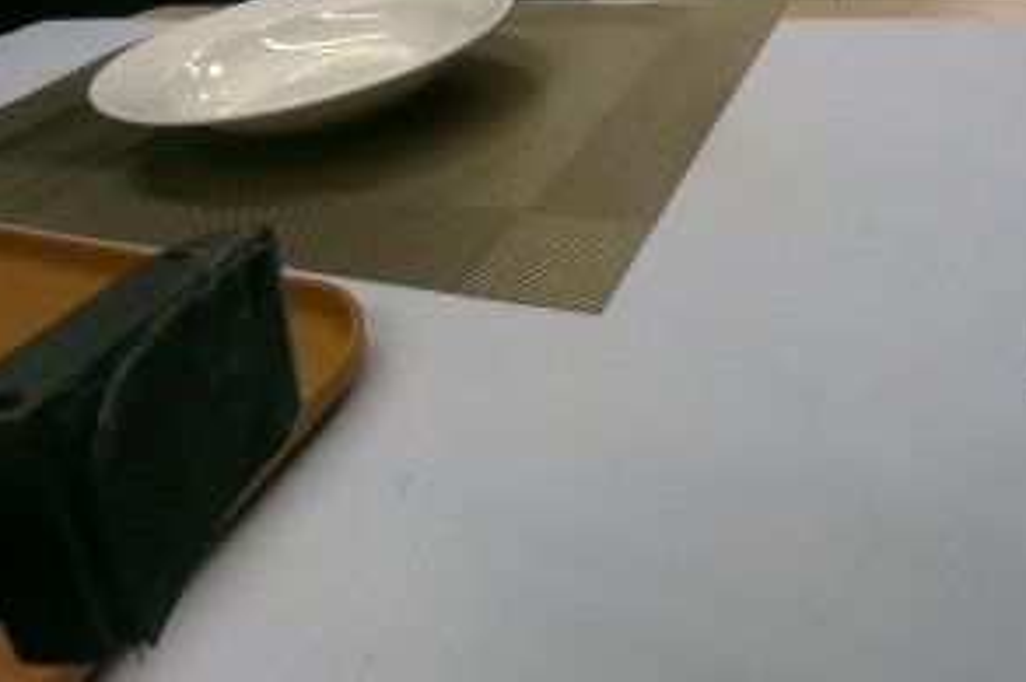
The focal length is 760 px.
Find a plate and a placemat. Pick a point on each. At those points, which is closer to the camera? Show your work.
Plate: pixel (299, 61), depth ≈ 44.3 cm
Placemat: pixel (488, 194), depth ≈ 30.1 cm
Compare the depths: 30.1 < 44.3
Closer: placemat
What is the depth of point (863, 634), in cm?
14.0
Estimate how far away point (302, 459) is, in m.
0.196
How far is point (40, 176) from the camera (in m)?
0.377
